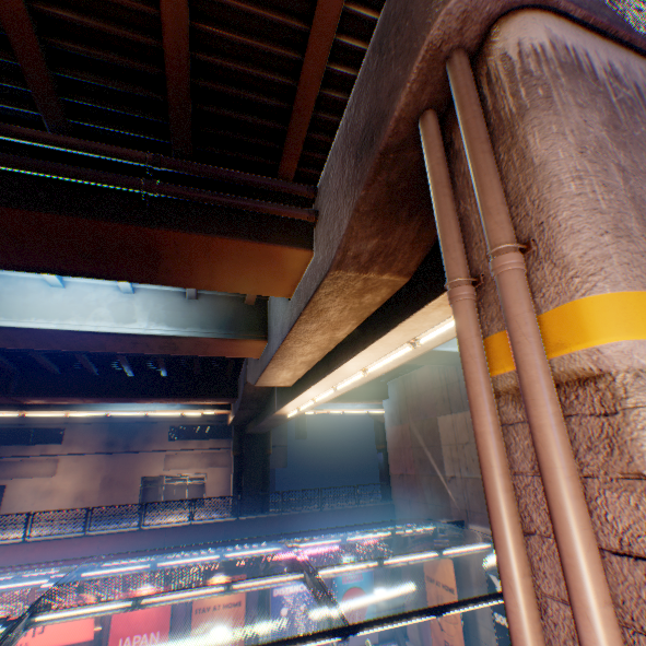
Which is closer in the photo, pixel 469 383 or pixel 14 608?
pixel 469 383

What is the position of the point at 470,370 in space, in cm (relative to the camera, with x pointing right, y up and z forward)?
(120, -38, 279)

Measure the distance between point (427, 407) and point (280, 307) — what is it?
13.6 m

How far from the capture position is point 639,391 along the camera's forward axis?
79.7 inches

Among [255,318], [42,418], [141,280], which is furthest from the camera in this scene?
[42,418]

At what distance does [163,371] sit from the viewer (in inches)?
775

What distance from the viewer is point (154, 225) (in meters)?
5.83

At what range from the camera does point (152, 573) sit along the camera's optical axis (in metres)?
17.6

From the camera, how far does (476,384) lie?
274 cm

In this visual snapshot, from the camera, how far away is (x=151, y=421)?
38.4 metres

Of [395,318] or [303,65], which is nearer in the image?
[303,65]

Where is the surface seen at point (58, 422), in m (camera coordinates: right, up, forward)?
(-26.73, -10.13, 35.97)

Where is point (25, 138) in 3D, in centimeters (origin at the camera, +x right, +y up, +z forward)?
(-439, 272, 537)

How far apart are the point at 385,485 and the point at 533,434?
33906mm

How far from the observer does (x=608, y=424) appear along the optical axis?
210 cm

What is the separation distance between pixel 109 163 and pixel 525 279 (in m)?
6.52

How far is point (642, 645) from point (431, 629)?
2025 centimetres

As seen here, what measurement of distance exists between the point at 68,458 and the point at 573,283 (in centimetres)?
4461

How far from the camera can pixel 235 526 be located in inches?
767

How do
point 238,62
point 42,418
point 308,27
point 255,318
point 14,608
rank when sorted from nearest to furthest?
1. point 308,27
2. point 238,62
3. point 255,318
4. point 14,608
5. point 42,418

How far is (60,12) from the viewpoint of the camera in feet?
14.8

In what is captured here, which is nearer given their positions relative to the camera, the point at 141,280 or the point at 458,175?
the point at 458,175

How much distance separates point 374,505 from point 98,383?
705 inches
